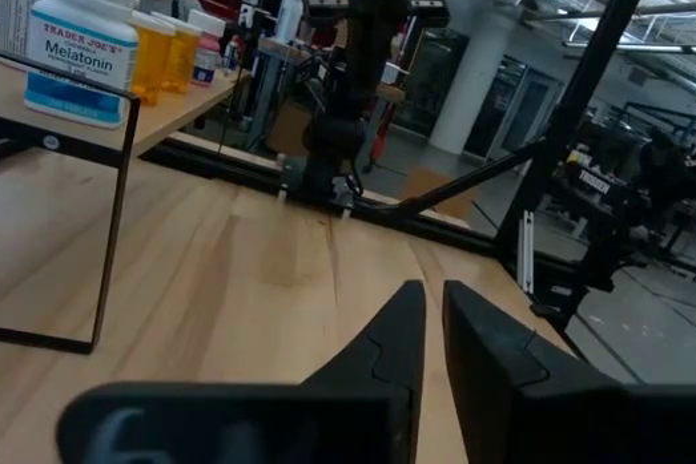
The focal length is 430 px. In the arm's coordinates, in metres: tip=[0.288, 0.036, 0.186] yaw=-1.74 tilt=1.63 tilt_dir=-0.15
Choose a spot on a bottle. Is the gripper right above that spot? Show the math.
Bottle: pixel (81, 37)
Where the gripper would land: below the picture
Error right in the picture ≈ -0.211 m
Error up in the picture ≈ 0.167 m
Picture right, in the arm's axes = (cos(yaw), sin(yaw)) = (cos(-1.74), sin(-1.74)) = (-0.168, -0.986)
Picture up, in the arm's axes = (-sin(yaw), cos(yaw)) = (0.986, -0.168)
Move = error right · picture right + error up · picture up = -0.211 · (-0.168, -0.986) + 0.167 · (0.986, -0.168) = (0.200, 0.180) m
New position = tip + move = (0.288, 0.036) + (0.200, 0.180) = (0.488, 0.216) m
Distance to move = √(0.200² + 0.180²) = 0.269 m
Lined up (within 0.02 m)? 0.269 ≥ 0.02, so no
